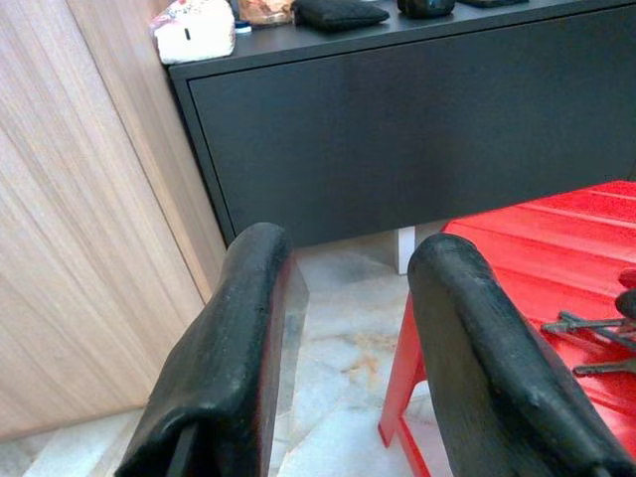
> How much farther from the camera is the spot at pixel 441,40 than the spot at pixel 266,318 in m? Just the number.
0.498
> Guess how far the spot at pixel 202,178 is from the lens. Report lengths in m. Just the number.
0.628
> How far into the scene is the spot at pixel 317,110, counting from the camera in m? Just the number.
0.593
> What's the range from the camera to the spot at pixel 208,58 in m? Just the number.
0.536
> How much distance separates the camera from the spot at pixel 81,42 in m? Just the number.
0.350
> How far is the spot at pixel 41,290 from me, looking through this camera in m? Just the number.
0.502
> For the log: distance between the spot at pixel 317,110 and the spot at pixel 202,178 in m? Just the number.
0.205
